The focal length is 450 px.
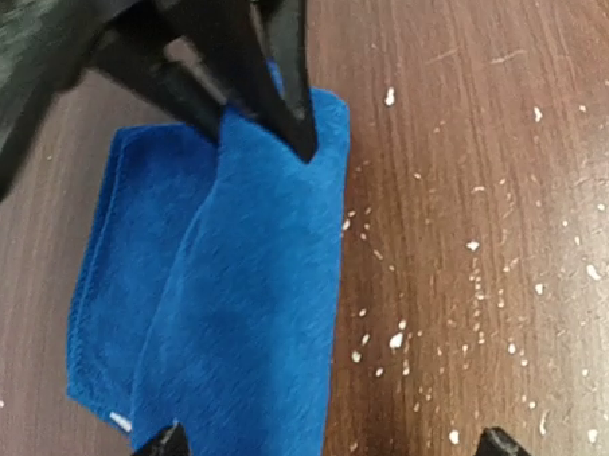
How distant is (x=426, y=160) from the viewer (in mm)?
175

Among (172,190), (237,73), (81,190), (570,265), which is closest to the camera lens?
(237,73)

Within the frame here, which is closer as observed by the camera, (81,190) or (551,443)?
(551,443)

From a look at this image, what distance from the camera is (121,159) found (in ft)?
0.724

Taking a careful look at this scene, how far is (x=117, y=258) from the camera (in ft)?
0.675

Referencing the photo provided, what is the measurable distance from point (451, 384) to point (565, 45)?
0.155 m

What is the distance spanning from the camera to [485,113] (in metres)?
0.173

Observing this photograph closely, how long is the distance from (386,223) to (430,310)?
3.8 cm

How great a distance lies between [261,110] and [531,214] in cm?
10.4

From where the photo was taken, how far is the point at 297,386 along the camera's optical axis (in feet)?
0.408

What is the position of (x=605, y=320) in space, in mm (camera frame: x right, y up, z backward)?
(104, -33, -131)

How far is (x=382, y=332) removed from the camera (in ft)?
0.520

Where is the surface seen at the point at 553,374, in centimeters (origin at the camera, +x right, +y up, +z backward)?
(8.4, -5.0, -13.2)

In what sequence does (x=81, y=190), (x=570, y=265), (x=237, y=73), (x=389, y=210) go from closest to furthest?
(x=237, y=73) < (x=570, y=265) < (x=389, y=210) < (x=81, y=190)

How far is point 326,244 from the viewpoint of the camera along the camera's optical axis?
14.3cm

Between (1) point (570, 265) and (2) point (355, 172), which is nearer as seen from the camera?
(1) point (570, 265)

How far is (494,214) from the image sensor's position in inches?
6.22

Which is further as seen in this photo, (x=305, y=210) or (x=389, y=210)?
(x=389, y=210)

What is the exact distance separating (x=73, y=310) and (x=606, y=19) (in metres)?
0.299

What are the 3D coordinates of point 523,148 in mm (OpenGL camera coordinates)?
(86, 31, -162)

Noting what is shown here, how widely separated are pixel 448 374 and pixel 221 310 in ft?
0.262

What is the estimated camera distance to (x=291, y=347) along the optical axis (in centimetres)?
12.7

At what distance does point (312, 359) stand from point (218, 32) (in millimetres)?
95
